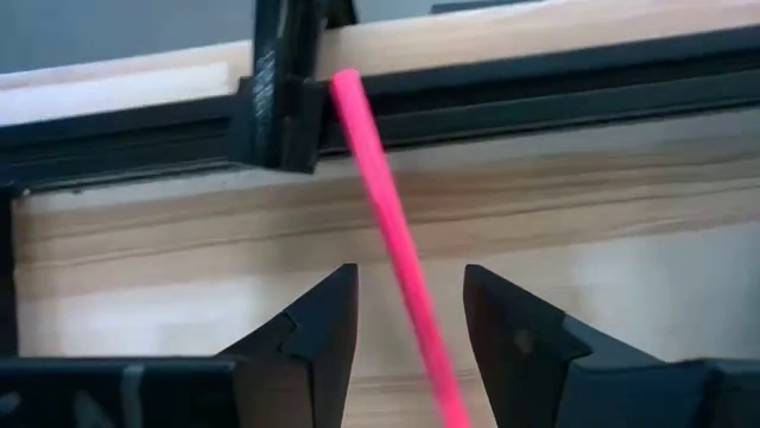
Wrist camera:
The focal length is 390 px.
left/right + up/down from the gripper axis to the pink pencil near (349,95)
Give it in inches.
0.8 to the left, 2.0 up
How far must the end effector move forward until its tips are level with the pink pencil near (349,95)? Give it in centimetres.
1.5
